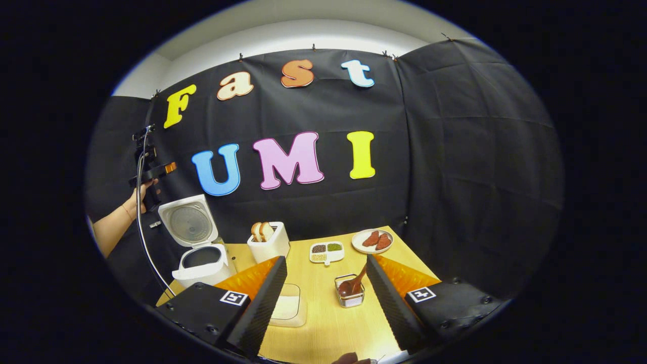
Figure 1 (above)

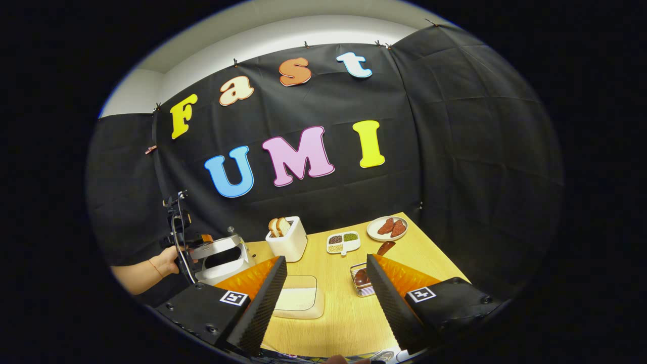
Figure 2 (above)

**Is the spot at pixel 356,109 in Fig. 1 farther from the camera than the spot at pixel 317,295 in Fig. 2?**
yep

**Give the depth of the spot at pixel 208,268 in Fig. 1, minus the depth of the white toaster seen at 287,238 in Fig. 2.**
-26.6cm

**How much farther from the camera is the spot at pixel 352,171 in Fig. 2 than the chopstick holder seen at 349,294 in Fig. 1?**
57.0cm

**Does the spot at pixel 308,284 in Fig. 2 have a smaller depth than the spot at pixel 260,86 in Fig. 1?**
yep

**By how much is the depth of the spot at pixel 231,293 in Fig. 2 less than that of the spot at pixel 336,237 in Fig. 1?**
76.6cm

